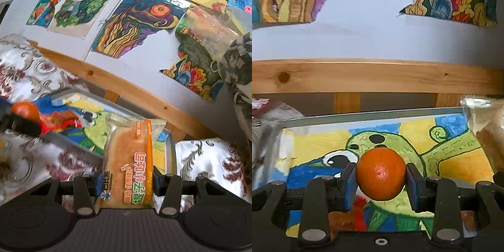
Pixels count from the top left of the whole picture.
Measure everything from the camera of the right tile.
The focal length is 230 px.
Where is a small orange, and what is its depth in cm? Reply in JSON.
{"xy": [381, 174], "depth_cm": 13.0}
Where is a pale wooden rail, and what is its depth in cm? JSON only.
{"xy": [348, 77], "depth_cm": 37.0}
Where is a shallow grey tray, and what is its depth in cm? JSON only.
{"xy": [349, 117], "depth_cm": 37.5}
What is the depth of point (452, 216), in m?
0.070
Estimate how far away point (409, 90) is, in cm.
40.0
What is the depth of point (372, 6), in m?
0.398
